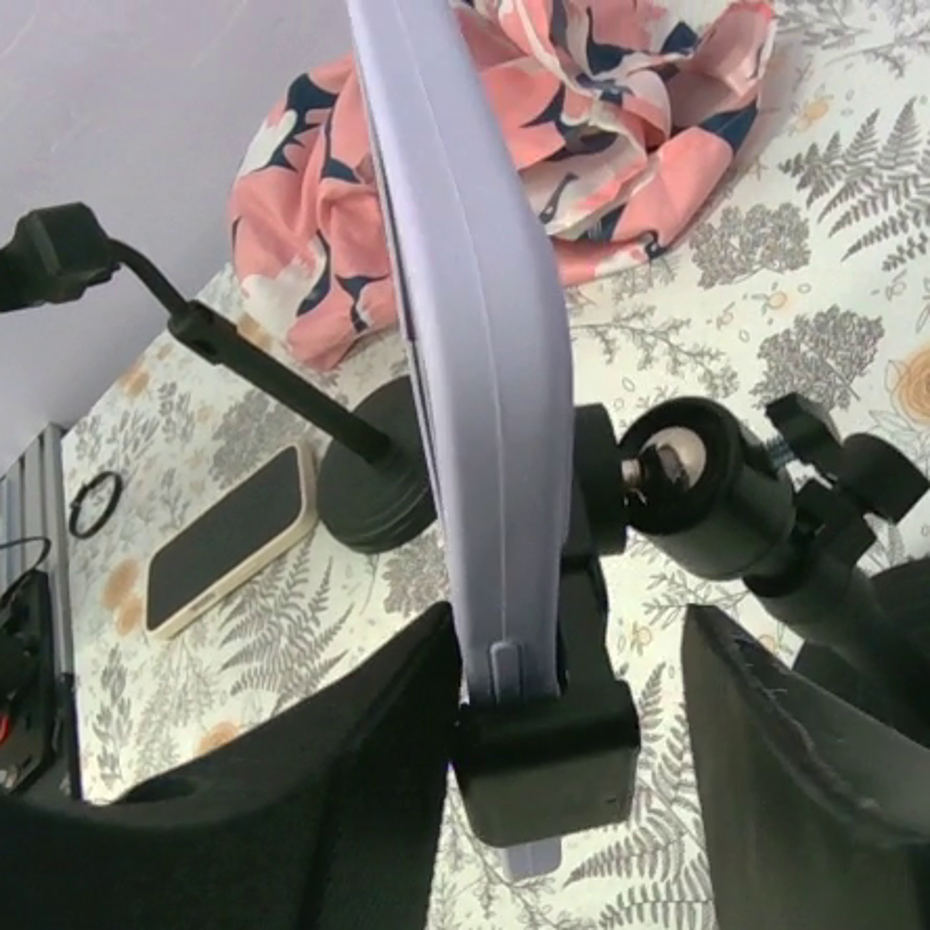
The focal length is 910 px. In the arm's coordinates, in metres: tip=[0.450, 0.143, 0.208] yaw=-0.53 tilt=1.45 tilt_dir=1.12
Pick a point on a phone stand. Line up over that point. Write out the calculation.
Phone stand: pixel (61, 256)
Going straight down, the gripper lands at: (909, 845)
Error right in the image: about -0.232 m
Error up in the image: about 0.210 m
Image right, in the arm's axes = (cos(yaw), sin(yaw)) = (cos(-0.53), sin(-0.53)) = (0.863, -0.506)
Image up, in the arm's axes = (-sin(yaw), cos(yaw)) = (0.506, 0.863)
Move = error right * image right + error up * image up = -0.232 * (0.863, -0.506) + 0.210 * (0.506, 0.863) = (-0.094, 0.299) m
Target = tip + move = (0.450, 0.143) + (-0.094, 0.299) = (0.356, 0.442) m
Length of the move = sqrt((-0.094)^2 + 0.299^2) = 0.313 m
Already lined up (within 0.02 m)? 0.313 >= 0.02, so no
